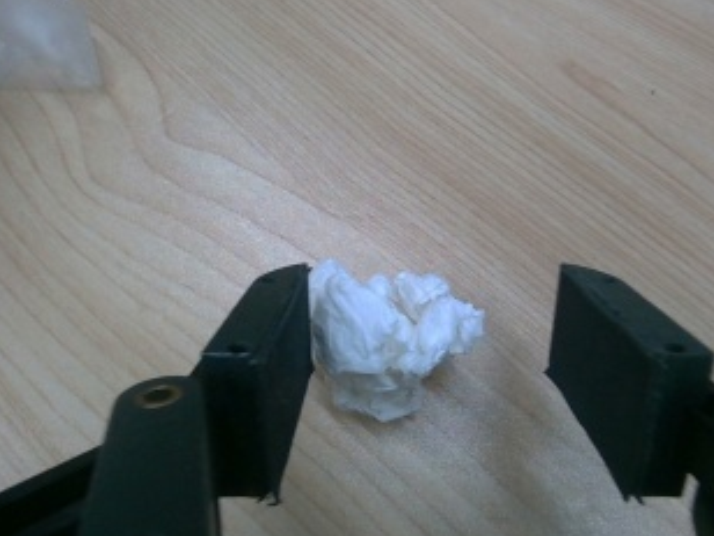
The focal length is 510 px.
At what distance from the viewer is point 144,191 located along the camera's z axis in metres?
0.15

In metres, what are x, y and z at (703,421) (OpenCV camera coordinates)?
(0.047, 0.021, 0.064)

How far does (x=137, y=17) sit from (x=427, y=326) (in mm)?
159

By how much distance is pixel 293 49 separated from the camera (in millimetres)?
170

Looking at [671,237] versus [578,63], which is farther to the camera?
[578,63]

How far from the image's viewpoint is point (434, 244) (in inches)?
5.42

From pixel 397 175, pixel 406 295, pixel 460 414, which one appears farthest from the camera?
pixel 397 175

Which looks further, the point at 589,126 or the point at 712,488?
the point at 589,126

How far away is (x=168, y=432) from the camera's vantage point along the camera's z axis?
0.06 metres

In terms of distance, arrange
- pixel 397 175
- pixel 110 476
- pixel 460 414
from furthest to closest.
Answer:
1. pixel 397 175
2. pixel 460 414
3. pixel 110 476

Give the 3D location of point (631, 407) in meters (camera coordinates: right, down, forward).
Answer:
(0.040, 0.020, 0.070)

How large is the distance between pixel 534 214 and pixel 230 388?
0.336ft

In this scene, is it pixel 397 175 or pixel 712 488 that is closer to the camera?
pixel 712 488

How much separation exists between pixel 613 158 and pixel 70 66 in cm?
17.0

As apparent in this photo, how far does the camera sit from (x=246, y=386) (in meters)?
0.07

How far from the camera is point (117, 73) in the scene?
0.17 meters

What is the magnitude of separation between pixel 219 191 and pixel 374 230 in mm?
47

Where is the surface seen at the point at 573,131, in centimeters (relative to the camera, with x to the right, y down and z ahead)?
(6.7, -4.2, 15.1)

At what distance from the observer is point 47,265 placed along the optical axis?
14.1 centimetres

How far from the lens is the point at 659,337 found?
0.07m

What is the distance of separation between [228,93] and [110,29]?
5.3 cm

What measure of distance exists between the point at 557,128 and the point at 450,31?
5.2 centimetres

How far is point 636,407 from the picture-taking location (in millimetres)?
69
